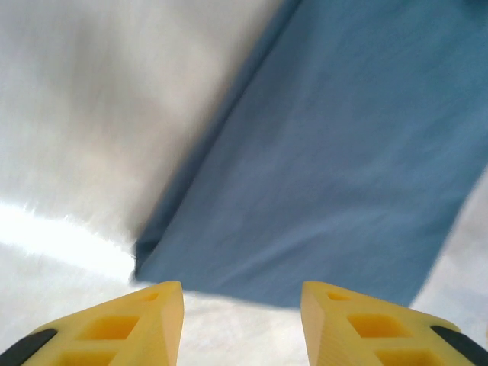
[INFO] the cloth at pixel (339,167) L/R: right
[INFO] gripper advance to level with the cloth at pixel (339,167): 11 centimetres
